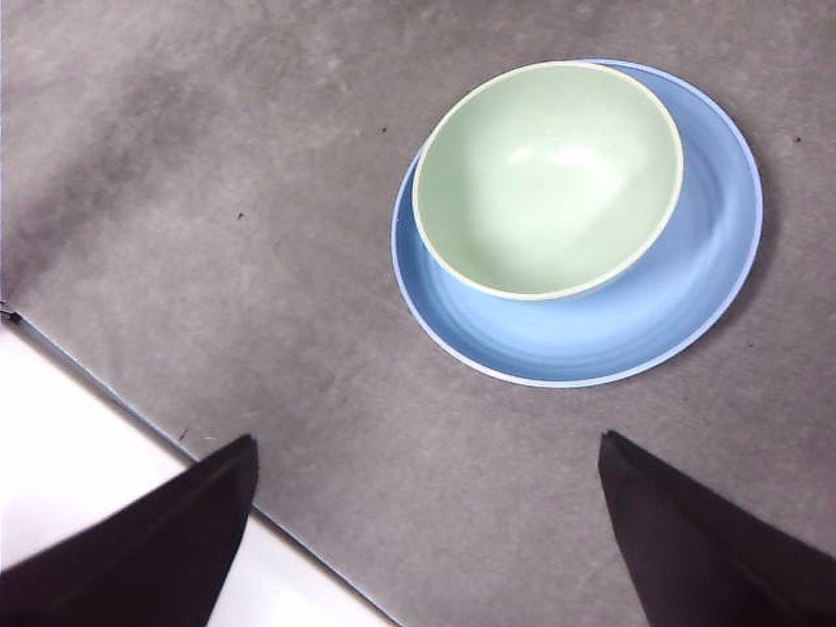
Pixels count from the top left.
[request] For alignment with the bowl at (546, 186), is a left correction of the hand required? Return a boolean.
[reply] False
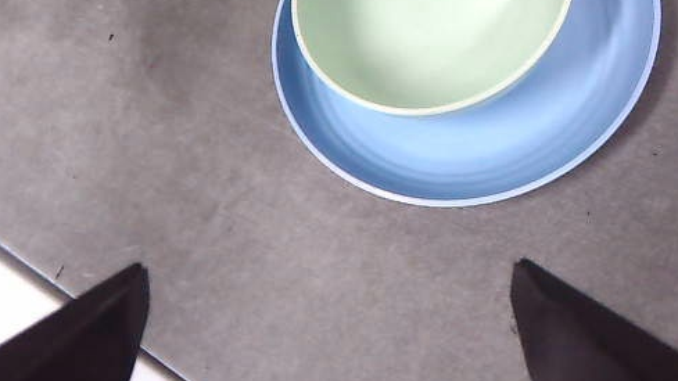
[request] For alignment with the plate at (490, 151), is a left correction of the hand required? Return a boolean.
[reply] False
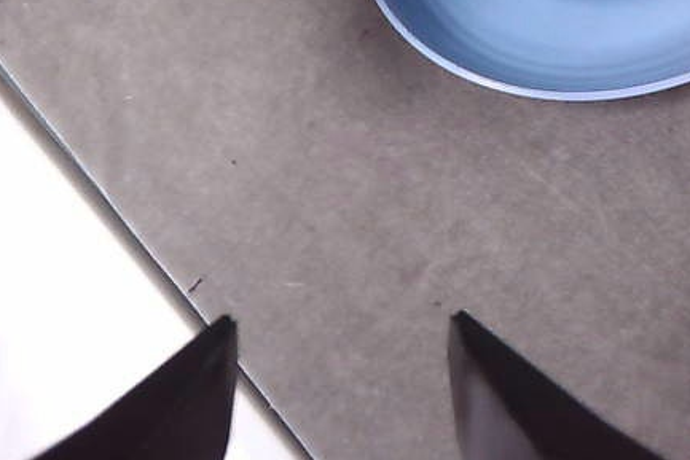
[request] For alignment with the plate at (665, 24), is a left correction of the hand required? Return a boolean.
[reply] False
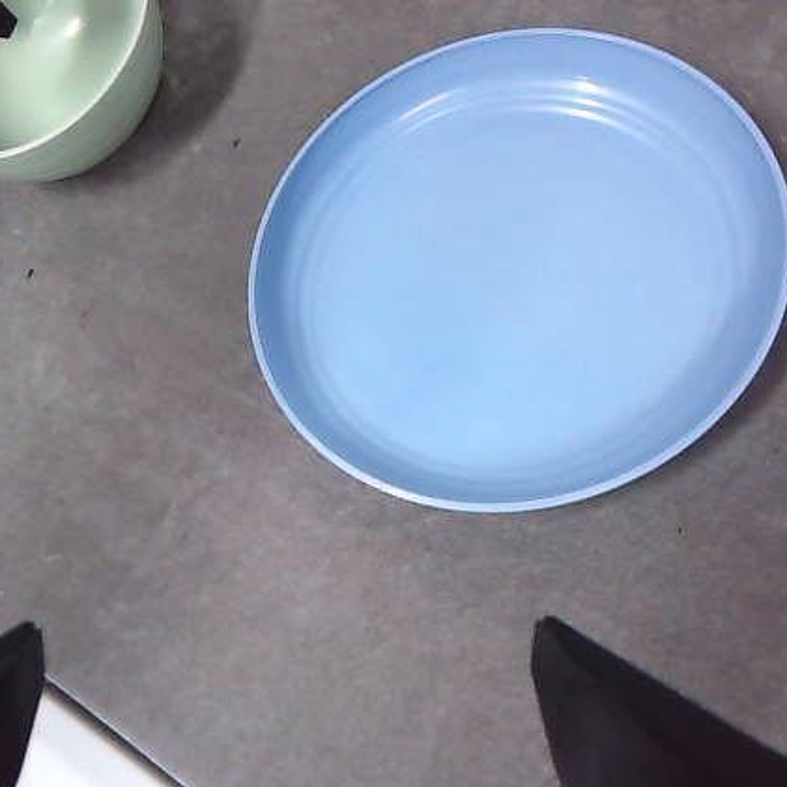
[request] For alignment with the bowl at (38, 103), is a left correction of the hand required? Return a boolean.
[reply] True
